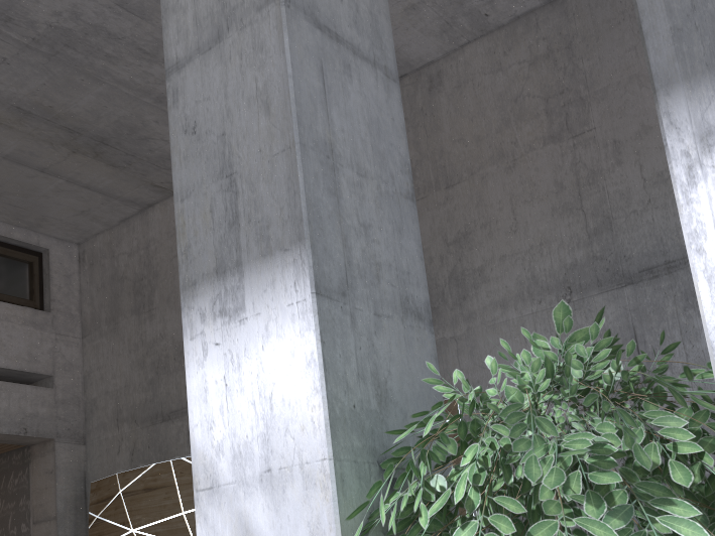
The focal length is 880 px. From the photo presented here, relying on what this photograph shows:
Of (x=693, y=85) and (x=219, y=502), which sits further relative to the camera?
(x=219, y=502)

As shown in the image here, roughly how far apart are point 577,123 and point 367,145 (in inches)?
137

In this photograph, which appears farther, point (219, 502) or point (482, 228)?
point (482, 228)

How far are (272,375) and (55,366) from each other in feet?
20.2

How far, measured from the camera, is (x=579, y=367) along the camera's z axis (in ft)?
5.46

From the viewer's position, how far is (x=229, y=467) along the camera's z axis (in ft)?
6.28

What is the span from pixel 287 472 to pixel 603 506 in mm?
694

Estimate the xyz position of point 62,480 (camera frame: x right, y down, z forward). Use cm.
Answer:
(-250, 178, 718)

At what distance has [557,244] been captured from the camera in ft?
17.6

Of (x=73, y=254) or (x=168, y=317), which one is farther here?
(x=73, y=254)

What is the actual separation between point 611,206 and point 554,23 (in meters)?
1.27

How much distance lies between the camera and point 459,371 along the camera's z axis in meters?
1.74

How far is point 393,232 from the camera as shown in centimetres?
225

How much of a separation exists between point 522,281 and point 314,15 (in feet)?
11.3

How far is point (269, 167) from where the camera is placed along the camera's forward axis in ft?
6.72

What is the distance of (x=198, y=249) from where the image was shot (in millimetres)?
2131

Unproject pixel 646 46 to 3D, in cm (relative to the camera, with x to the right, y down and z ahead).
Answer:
(48, -36, 158)

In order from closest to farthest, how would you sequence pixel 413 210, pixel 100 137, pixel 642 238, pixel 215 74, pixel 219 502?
pixel 219 502, pixel 215 74, pixel 413 210, pixel 642 238, pixel 100 137

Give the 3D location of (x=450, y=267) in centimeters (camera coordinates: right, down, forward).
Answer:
(59, 0, 575)

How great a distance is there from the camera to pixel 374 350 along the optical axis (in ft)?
6.61

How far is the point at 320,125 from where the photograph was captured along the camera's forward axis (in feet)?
6.94

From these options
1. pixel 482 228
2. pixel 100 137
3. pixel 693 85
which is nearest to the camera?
pixel 693 85

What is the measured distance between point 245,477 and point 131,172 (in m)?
5.55
